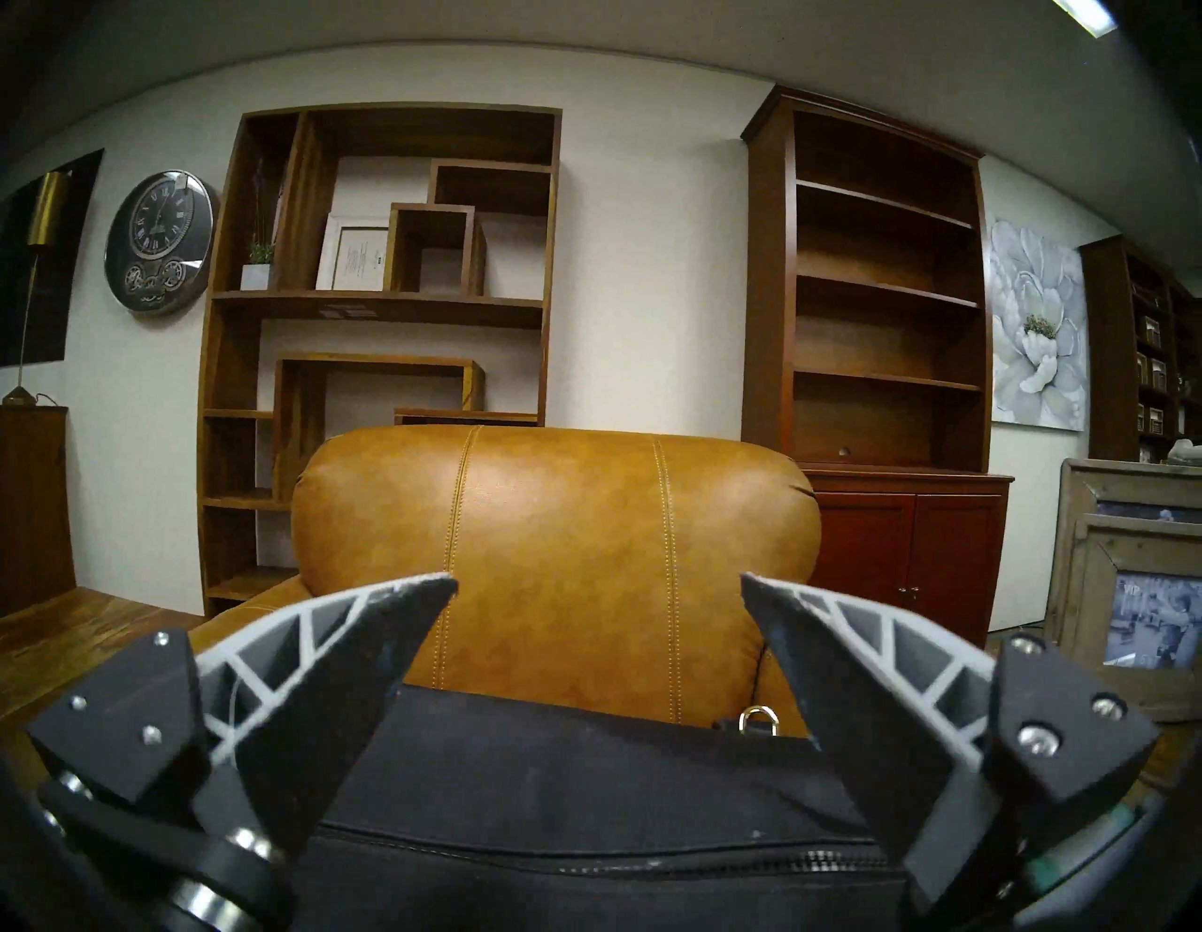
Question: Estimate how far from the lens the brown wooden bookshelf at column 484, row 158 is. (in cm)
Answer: Around 159.6 centimetres.

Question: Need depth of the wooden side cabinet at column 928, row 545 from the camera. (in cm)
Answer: It's 139.3 centimetres away.

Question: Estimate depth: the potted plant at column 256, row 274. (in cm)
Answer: Roughly 131.6 centimetres from the viewpoint.

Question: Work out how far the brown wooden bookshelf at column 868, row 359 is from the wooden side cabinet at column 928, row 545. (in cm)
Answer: It comes to 78.9 centimetres.

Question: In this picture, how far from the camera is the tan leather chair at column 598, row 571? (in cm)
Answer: Its depth is about 57.2 centimetres.

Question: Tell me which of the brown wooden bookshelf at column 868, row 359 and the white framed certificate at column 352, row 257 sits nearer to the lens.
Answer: Looks like the white framed certificate.

